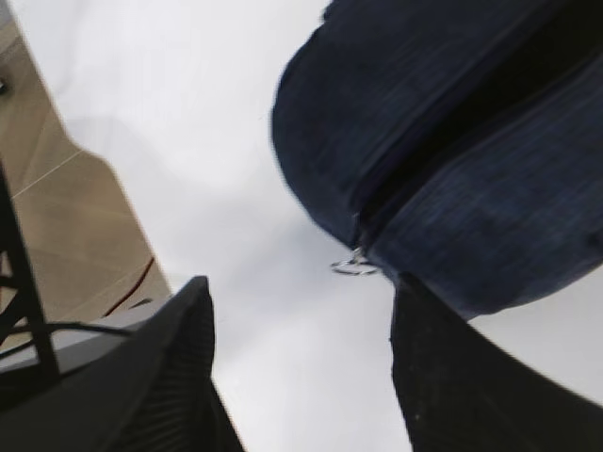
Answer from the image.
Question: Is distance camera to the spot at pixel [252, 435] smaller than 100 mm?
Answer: No

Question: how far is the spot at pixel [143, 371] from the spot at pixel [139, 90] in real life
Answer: 431 mm

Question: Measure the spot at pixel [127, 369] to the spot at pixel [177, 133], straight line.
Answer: 380 mm

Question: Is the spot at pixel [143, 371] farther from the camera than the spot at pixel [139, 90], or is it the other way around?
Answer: The spot at pixel [139, 90]

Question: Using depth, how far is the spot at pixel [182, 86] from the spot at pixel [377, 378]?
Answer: 319 mm

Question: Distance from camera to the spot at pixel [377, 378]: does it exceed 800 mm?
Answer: No

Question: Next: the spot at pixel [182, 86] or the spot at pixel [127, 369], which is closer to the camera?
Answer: The spot at pixel [127, 369]

